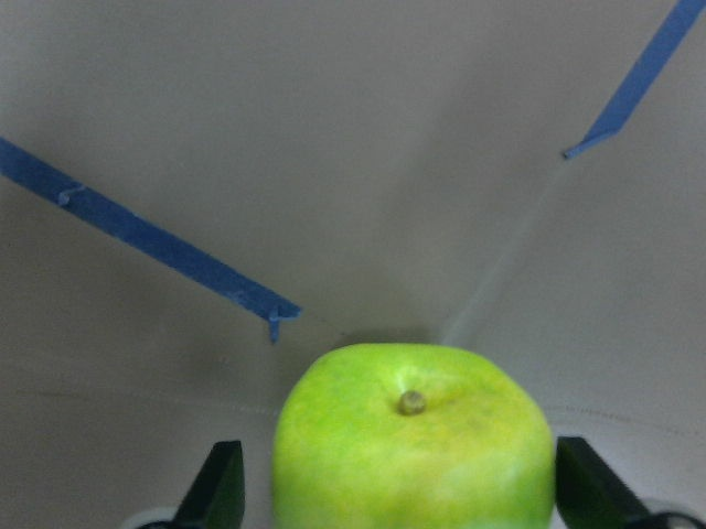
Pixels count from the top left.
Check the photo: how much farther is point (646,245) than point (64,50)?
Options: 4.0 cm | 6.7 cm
4.0 cm
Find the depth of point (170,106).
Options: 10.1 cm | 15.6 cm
15.6 cm
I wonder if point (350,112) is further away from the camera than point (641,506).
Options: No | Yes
Yes
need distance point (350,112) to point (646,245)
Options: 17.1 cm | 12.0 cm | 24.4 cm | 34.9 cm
12.0 cm
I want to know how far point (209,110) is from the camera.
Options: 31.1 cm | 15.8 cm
15.8 cm
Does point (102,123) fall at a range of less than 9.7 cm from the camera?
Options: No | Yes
No
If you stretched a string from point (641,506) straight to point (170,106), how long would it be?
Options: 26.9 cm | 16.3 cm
16.3 cm
